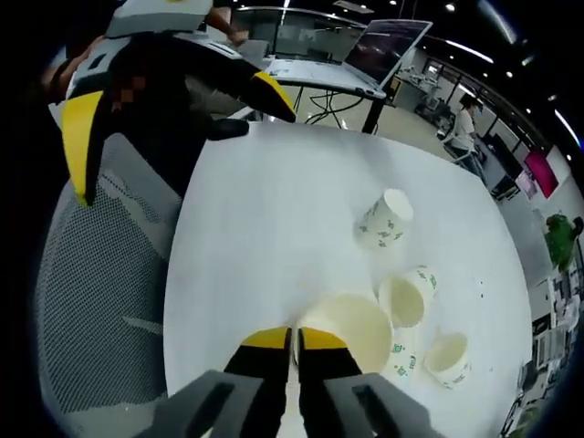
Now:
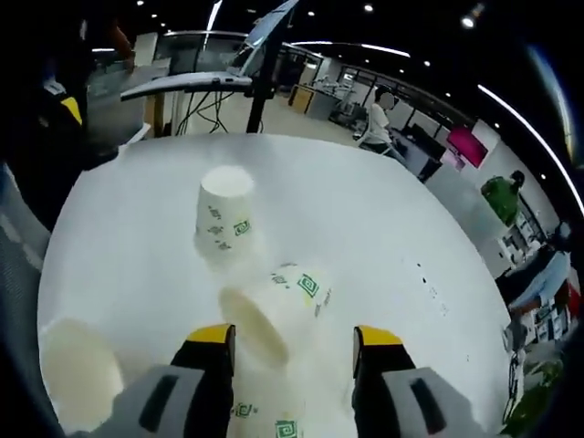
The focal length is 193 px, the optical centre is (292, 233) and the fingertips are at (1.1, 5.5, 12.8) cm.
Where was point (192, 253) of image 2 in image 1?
[350, 242]
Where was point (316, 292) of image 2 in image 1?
[435, 286]
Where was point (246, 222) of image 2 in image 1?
[402, 233]
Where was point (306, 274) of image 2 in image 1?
[432, 274]
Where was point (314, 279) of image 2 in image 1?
[435, 279]
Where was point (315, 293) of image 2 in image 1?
[435, 286]
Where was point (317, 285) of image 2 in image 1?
[436, 282]
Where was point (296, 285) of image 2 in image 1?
[429, 280]
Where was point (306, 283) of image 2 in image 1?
[432, 280]
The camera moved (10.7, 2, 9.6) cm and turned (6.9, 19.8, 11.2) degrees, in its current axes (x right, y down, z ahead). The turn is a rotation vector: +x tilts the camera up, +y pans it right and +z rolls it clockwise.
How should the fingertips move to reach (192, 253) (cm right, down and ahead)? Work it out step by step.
Same point in image 1: (350, 242)
Lens distortion: too large to triangulate
Depth: about 19.3 cm
Right of the camera: about -11.2 cm
Down from the camera: about 2.2 cm
Offset = (right, down, depth) - fingertips = (-11.2, 2.2, 19.3) - (1.1, 5.5, 12.8) = (-12.3, -3.3, 6.5) cm
Would closing now pinch that exact spot? no
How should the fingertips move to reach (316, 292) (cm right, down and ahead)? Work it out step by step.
Same point in image 1: (435, 286)
Lens distortion: too large to triangulate
Depth: about 14.5 cm
Right of the camera: about 1.8 cm
Down from the camera: about 4.6 cm
Offset = (right, down, depth) - fingertips = (1.8, 4.6, 14.5) - (1.1, 5.5, 12.8) = (0.7, -0.9, 1.7) cm
Would closing now pinch that exact spot? no
